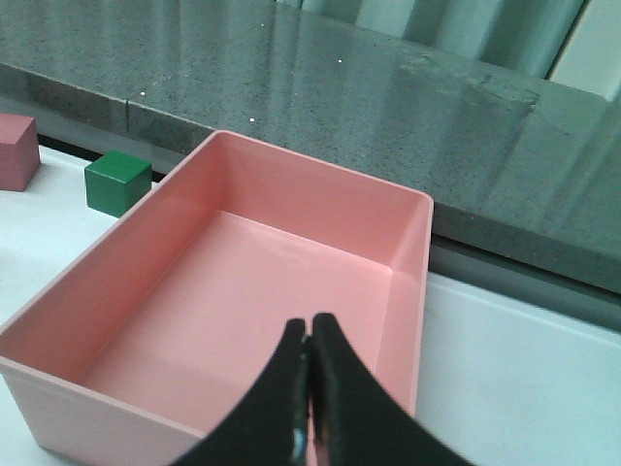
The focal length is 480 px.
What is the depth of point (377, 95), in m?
0.72
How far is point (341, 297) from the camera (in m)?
0.49
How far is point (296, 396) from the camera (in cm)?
7.9
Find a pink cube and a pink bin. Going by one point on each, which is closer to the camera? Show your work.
Pink cube: pixel (20, 160), depth ≈ 50.2 cm
Pink bin: pixel (137, 349), depth ≈ 38.7 cm
Depths: 38.7 < 50.2
Closer: pink bin
